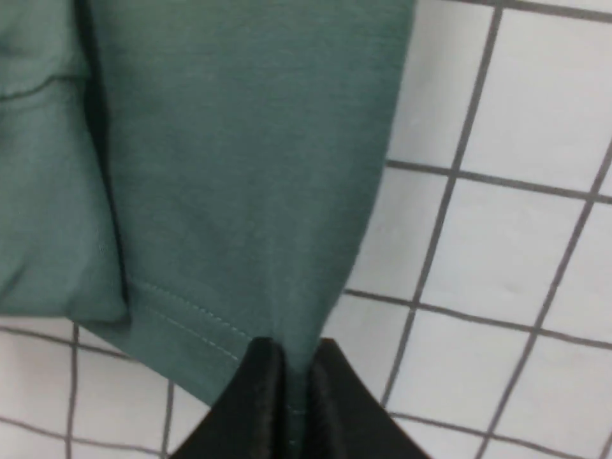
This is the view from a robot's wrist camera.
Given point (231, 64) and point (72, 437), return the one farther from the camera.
point (72, 437)
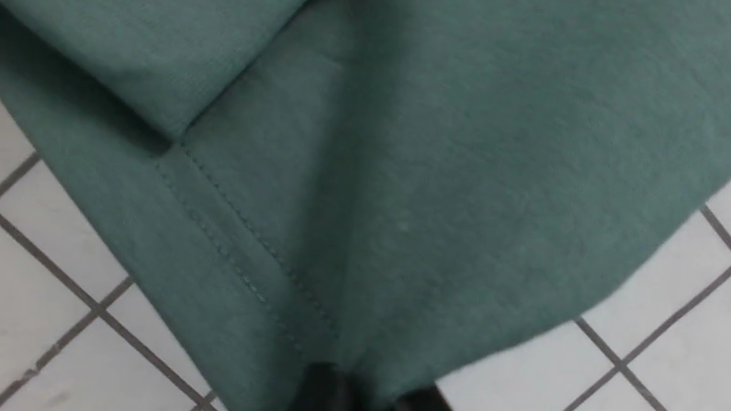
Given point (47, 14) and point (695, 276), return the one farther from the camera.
point (695, 276)
